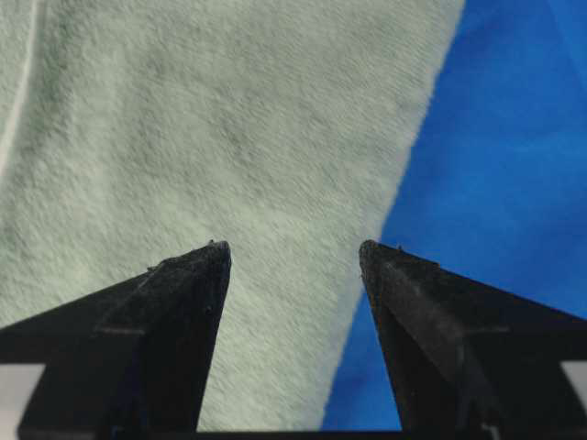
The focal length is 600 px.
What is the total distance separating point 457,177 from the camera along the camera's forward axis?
0.963ft

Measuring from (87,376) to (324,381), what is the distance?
20.5 cm

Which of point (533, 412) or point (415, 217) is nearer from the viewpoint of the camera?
point (533, 412)

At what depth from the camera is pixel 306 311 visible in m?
0.260

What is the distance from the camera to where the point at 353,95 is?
0.254 metres

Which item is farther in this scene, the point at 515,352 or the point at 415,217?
the point at 415,217

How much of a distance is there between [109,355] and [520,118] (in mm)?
259

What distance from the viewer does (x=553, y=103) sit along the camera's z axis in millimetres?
288

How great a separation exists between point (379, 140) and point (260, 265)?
7.5 cm

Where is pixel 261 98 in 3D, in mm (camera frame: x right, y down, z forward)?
(-12, -56, 256)

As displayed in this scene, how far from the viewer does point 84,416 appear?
7.7 cm

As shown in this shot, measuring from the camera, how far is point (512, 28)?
0.284 metres

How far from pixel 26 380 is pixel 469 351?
6.3 centimetres

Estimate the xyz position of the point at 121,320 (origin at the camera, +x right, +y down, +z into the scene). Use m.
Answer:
(-0.026, 0.014, 0.093)

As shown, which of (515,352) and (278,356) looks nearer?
(515,352)

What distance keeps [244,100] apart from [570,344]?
195 millimetres

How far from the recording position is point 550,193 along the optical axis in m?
0.293

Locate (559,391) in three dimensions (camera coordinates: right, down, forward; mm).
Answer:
(36, 22, 79)

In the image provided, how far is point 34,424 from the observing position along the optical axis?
77 millimetres

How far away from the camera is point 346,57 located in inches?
9.96
